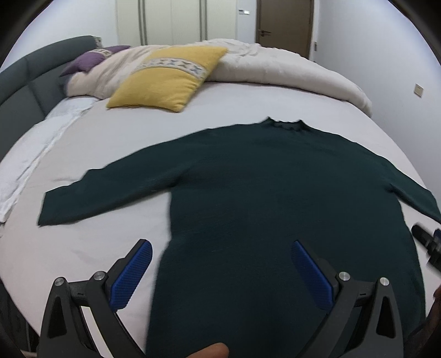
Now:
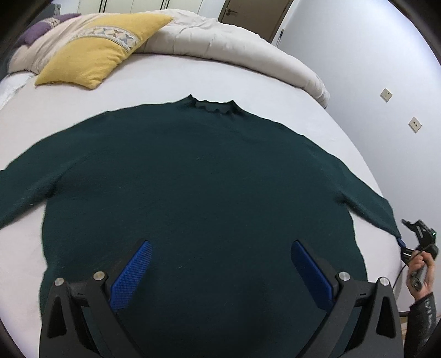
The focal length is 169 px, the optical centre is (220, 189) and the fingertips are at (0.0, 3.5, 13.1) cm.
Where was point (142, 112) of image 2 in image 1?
[236, 130]
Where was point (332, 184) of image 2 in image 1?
[383, 178]
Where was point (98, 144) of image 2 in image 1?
[212, 152]
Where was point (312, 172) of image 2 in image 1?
[367, 170]
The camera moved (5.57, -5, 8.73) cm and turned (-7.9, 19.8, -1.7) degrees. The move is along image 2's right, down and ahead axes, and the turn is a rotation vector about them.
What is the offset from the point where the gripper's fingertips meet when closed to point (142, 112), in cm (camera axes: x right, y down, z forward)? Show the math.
Match in image 1: (236, 130)
Lens distortion: too large to triangulate
Estimated depth ~ 24.8 cm
Right of the camera ~ -13.7 cm
Down from the camera ~ -13.4 cm
Offset = (right, down, depth) - fingertips = (-13.7, -13.4, 24.8) - (0.0, 3.5, 13.1) = (-13.7, -16.9, 11.7) cm
Is that point where the fingertips would close? no
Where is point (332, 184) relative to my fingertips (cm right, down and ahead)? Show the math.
Match in image 1: (383, 178)
Lens distortion: too large to triangulate
Estimated depth ~ 27.8 cm
Right of the camera ~ 22.0 cm
Down from the camera ~ -1.1 cm
Offset = (right, down, depth) - fingertips = (22.0, -1.1, 27.8) - (0.0, 3.5, 13.1) = (22.0, -4.6, 14.7) cm
Is that point where the fingertips would close? no
